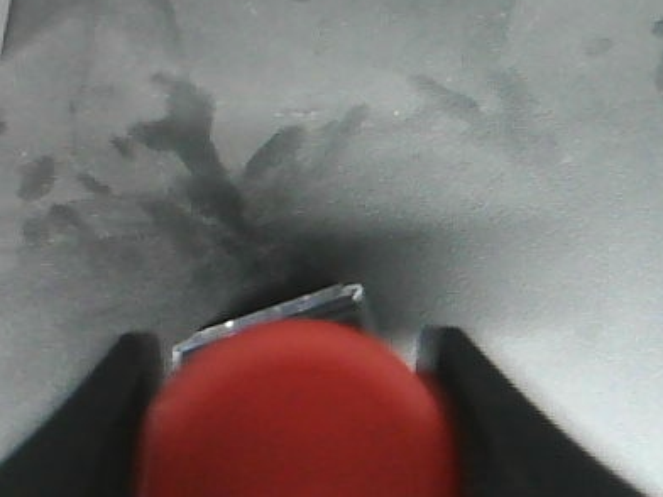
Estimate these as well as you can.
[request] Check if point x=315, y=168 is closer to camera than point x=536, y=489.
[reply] no
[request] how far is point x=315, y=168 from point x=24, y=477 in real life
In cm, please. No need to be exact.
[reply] 11 cm
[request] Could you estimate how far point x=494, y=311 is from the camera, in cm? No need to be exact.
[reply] 19 cm
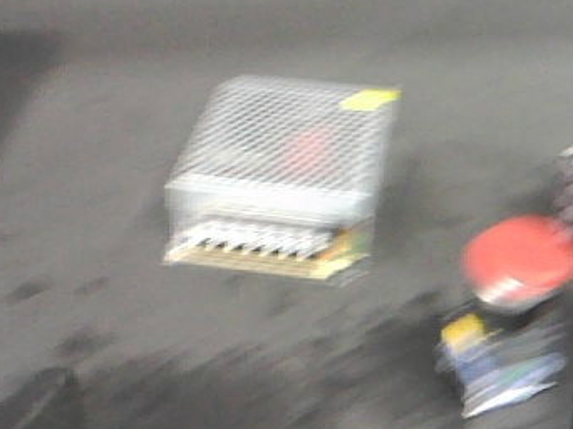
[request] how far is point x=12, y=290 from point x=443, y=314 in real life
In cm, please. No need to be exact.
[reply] 21 cm
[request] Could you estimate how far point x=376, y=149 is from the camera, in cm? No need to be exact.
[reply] 45 cm
